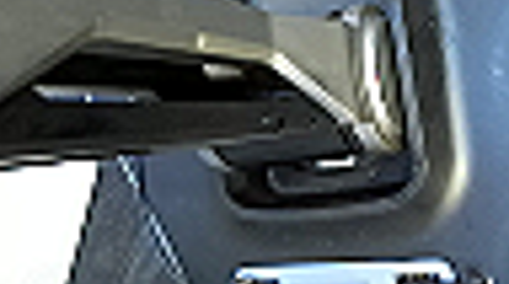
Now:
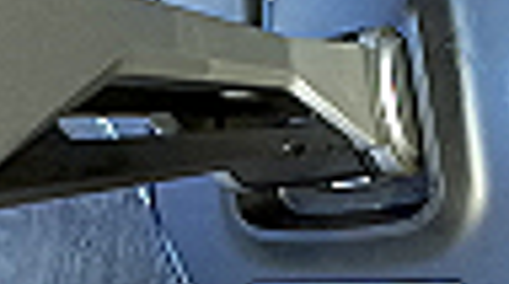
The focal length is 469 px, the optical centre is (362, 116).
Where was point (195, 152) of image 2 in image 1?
moved
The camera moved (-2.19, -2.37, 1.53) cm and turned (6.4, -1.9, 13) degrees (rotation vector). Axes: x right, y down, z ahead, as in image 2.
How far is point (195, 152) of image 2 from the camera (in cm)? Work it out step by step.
Match in image 1: it moved, so can't triangulate
Depth ≈ 21.2 cm
